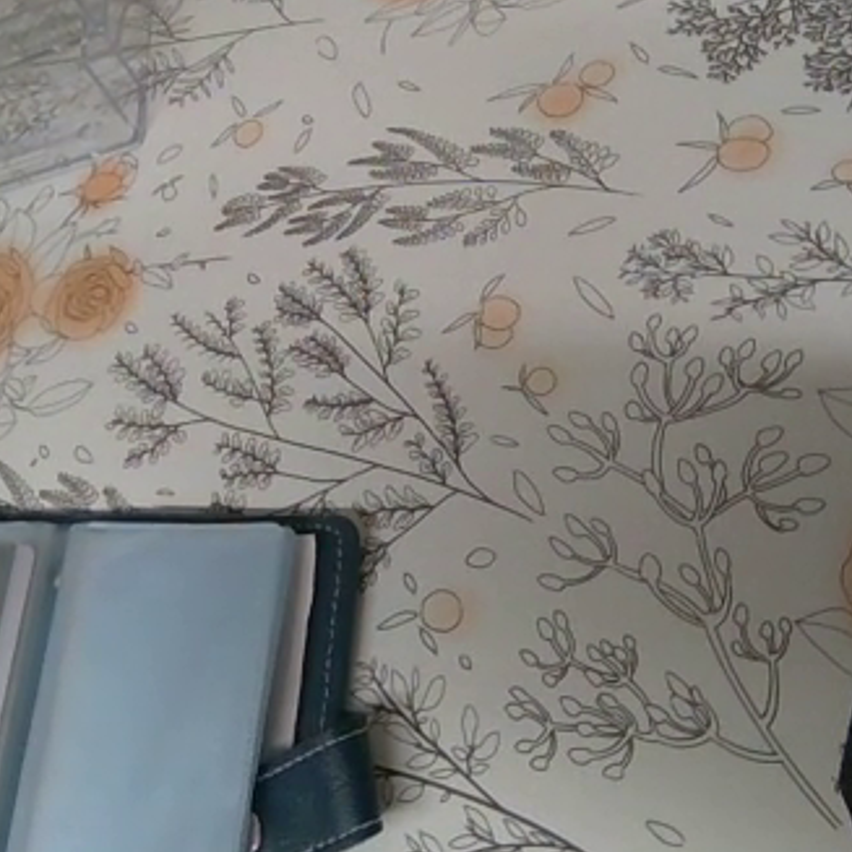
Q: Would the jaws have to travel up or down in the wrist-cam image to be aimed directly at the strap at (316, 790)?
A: down
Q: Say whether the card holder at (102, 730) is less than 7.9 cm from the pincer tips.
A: No.
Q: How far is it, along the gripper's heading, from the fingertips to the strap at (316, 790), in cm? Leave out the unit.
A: 7.2
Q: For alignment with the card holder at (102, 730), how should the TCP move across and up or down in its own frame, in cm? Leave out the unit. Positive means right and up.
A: (-5.1, -9.6)
